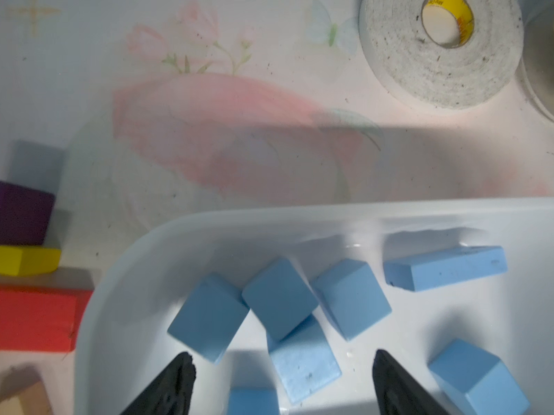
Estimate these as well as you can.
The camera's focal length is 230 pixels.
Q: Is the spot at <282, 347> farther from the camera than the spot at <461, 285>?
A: Nope.
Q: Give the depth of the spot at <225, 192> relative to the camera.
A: About 154 millimeters.
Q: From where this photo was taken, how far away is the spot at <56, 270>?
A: About 140 millimeters.
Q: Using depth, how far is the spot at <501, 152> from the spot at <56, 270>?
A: About 313 millimeters.
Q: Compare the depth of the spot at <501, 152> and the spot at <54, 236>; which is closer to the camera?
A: The spot at <54, 236>.
